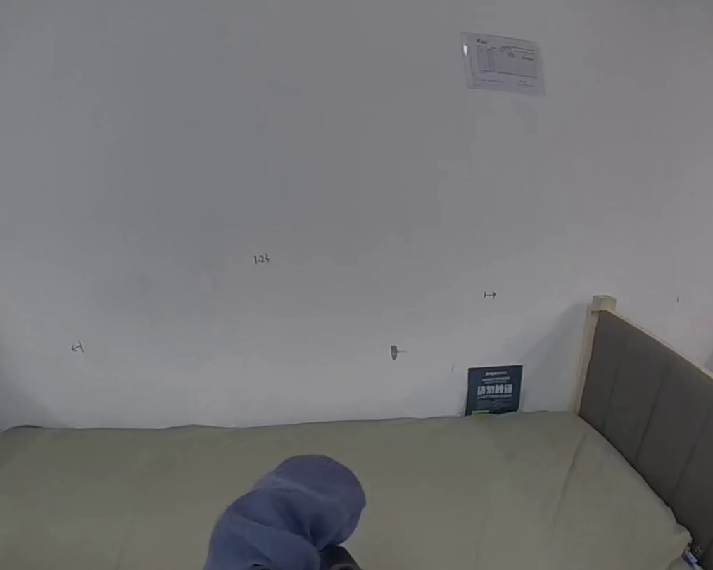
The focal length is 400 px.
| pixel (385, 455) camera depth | 90.9 cm. |
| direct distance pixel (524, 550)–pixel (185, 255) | 106.0 cm. |
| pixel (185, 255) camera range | 102.6 cm. |
